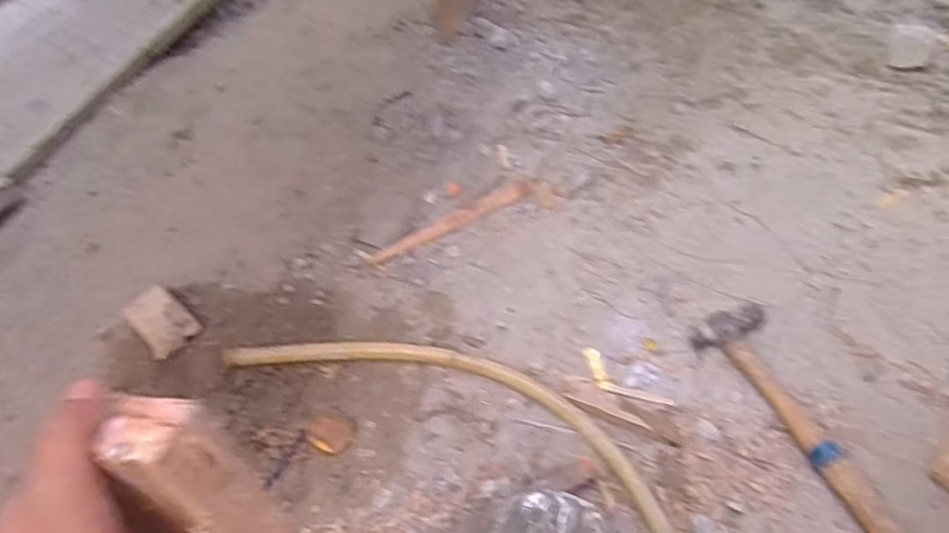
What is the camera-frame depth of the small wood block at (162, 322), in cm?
85.4
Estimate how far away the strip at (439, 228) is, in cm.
96.1
